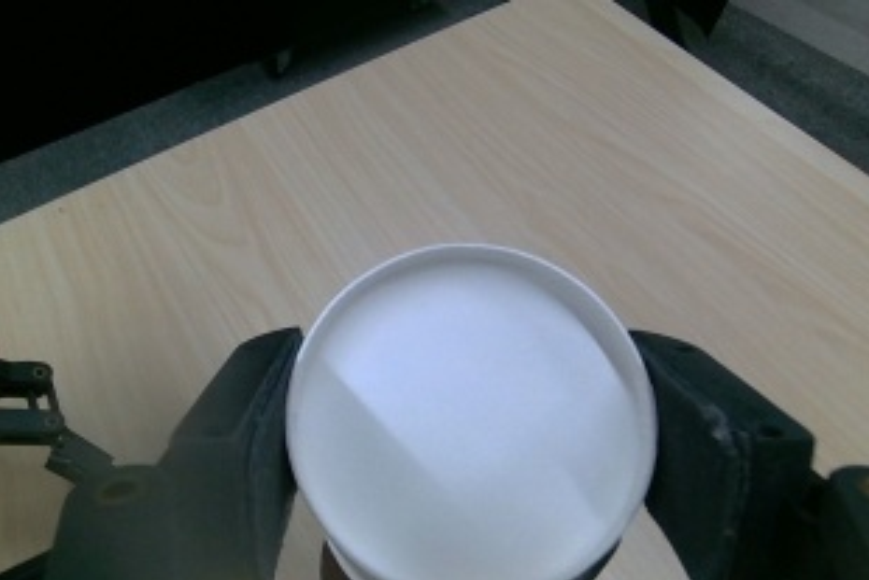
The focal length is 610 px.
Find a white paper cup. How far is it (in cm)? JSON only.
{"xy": [472, 418], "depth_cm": 8.5}
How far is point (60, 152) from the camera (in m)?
1.319
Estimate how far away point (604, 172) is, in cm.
38.5
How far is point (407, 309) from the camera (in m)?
0.091
